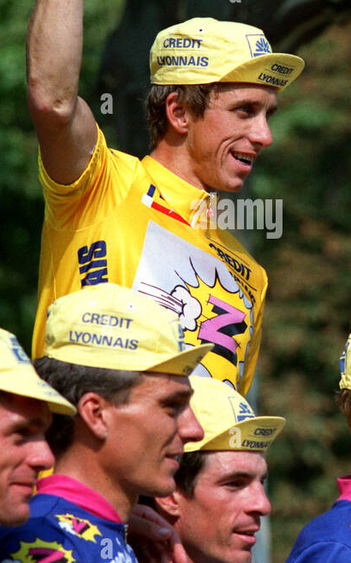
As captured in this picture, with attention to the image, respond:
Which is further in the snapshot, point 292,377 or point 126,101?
point 292,377

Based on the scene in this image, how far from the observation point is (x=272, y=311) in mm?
33614

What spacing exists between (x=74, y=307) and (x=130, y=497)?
1.30ft

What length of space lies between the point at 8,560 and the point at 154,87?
2366mm

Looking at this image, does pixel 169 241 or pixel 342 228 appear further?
pixel 342 228

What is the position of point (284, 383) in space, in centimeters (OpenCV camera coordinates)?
(120, 112, 3346)

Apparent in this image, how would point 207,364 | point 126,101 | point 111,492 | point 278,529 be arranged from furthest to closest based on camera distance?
point 278,529 → point 126,101 → point 207,364 → point 111,492

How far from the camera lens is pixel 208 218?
759 centimetres

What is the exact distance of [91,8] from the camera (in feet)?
95.3

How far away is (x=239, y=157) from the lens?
7.58 meters

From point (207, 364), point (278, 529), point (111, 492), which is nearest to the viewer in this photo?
point (111, 492)

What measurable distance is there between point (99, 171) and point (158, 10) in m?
6.30

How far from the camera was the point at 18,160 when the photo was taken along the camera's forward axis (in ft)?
77.6

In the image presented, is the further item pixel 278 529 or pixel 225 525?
pixel 278 529

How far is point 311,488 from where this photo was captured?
33.4 metres

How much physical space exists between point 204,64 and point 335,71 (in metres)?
28.1

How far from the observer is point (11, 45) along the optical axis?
2389 centimetres

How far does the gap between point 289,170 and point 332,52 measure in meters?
1.61

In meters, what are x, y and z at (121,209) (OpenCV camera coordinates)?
(-0.13, -0.17, 7.29)

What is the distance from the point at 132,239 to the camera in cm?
723

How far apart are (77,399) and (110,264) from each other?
4.32 ft

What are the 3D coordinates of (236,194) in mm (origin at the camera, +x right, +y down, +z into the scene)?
(268, -381, 13354)

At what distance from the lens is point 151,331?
19.5ft
